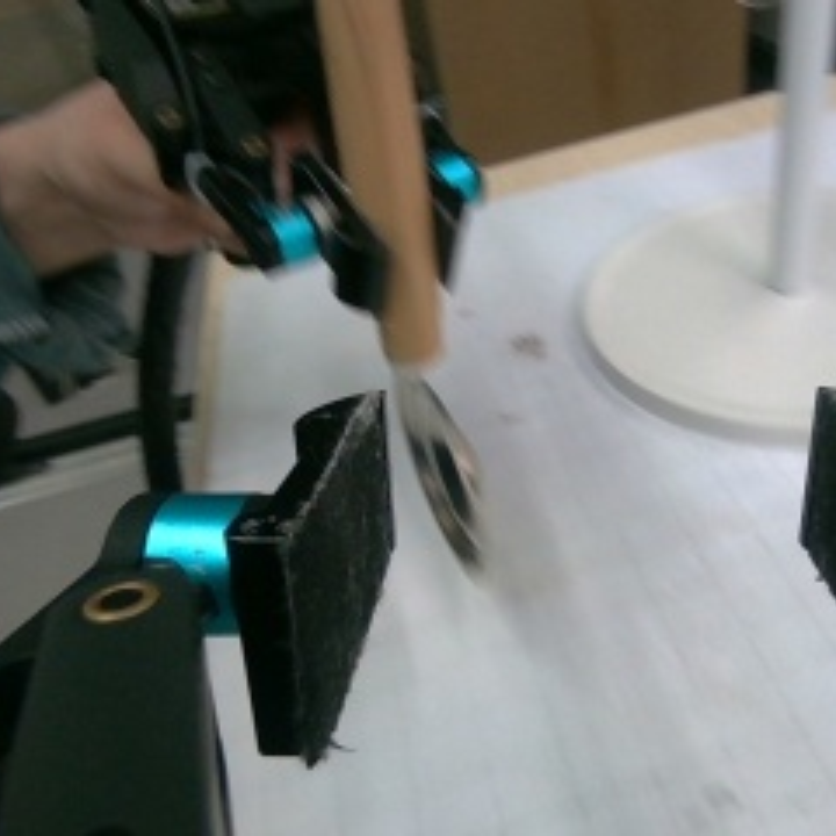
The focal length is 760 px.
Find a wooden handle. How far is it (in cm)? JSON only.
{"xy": [360, 102], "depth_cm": 17.0}
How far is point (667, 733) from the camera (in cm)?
23.6
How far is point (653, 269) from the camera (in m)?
0.417
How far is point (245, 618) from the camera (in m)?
0.069
